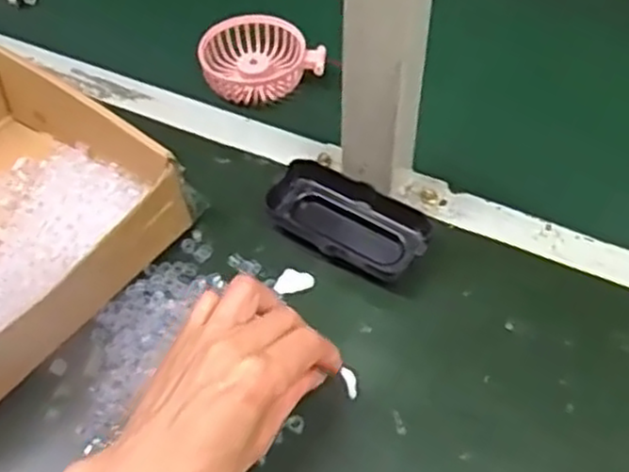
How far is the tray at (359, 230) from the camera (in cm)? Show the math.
Edges: (273, 185), (418, 258)
True span ≈ 11.0 cm
Span in pixels = sqrt((418 - 273)^2 + (258 - 185)^2) = 162 px
Focal length ≈ 730 px
Distance = focal length * true span / span in pixels = 730 * 11.0 / 162 = 49.6 cm
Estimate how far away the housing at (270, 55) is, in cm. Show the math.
Edges: (196, 59), (327, 59)
True span ≈ 11.3 cm
Span in pixels = 327 - 196 = 131 px
Distance = focal length * true span / span in pixels = 730 * 11.3 / 131 = 63.0 cm
